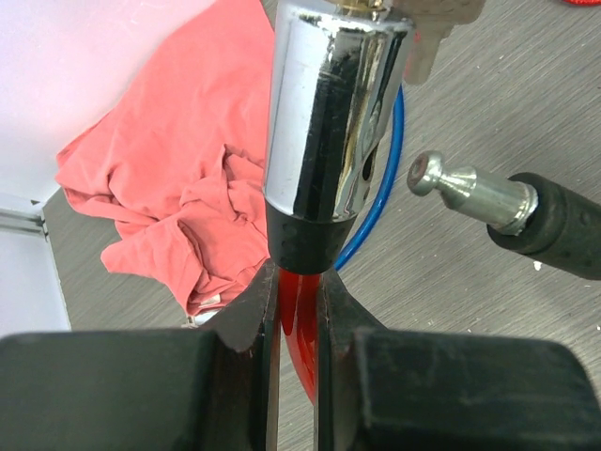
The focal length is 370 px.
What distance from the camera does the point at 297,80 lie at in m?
0.077

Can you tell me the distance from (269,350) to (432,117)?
1.170 ft

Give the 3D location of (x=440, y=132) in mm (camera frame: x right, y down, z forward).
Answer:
(143, -97, 374)

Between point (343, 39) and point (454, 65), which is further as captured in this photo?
point (454, 65)

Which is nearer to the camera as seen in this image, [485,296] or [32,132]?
[485,296]

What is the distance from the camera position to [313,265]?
10.5cm

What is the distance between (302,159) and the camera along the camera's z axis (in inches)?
3.32

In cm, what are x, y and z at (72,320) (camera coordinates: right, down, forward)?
(-36.2, 14.8, 57.9)

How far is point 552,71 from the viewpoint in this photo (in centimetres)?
33.7

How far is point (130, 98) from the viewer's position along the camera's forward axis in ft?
1.841

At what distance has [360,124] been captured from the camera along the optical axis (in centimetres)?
8.0

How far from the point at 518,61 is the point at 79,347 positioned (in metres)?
0.429

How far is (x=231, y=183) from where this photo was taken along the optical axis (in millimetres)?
408

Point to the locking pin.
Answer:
(470, 191)

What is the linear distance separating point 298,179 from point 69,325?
0.656 metres

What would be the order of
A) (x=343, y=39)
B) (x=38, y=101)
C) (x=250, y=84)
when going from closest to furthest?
(x=343, y=39)
(x=250, y=84)
(x=38, y=101)

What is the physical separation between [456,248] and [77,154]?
565 millimetres

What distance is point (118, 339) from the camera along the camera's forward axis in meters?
0.034
